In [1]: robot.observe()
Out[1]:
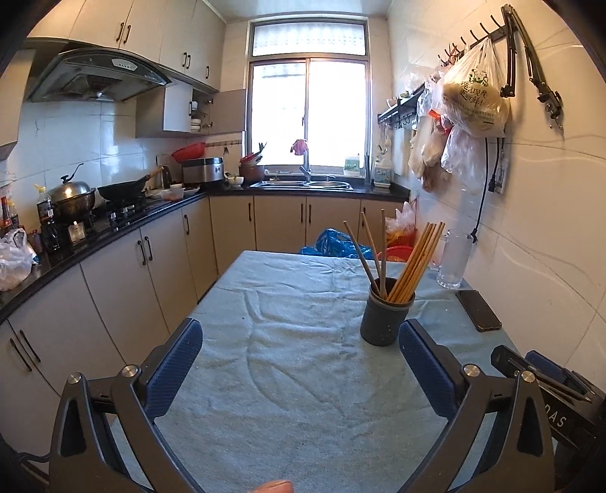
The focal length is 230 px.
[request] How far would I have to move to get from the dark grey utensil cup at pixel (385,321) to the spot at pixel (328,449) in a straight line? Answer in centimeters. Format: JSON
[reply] {"result_cm": 22.1}
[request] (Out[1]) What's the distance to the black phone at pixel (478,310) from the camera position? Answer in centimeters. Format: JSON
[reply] {"result_cm": 43.5}
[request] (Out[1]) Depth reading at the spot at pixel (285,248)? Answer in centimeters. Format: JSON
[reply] {"result_cm": 168.9}
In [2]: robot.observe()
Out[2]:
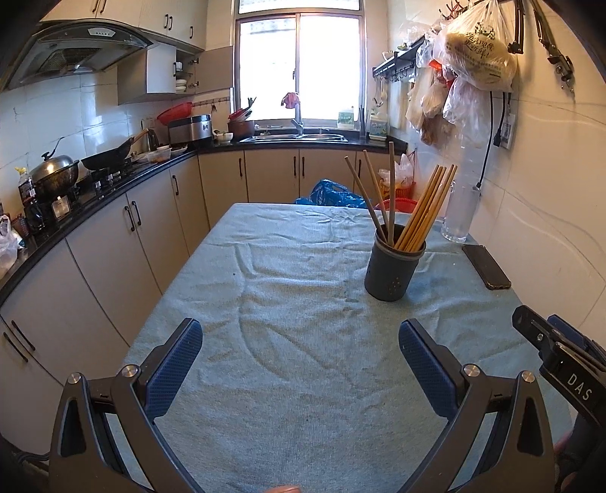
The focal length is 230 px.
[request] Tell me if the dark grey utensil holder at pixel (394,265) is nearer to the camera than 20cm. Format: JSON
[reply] {"result": false}
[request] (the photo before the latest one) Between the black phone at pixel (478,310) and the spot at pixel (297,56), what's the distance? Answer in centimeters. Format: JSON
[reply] {"result_cm": 236.2}
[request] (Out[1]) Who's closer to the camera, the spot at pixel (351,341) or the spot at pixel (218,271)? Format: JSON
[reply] {"result": "spot at pixel (351,341)"}
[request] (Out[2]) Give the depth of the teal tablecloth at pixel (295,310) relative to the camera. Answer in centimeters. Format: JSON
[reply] {"result_cm": 33.9}
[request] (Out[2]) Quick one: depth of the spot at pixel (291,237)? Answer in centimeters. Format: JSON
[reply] {"result_cm": 51.4}
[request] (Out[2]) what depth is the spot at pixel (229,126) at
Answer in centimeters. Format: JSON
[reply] {"result_cm": 160.3}
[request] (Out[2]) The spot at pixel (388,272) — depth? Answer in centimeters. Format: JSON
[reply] {"result_cm": 32.5}
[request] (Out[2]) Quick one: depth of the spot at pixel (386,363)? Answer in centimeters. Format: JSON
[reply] {"result_cm": 26.1}
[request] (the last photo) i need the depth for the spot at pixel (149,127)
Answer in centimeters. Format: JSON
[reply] {"result_cm": 140.5}
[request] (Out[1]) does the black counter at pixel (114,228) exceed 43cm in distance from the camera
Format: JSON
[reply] {"result": true}
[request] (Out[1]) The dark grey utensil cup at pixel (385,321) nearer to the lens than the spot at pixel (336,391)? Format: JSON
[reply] {"result": false}
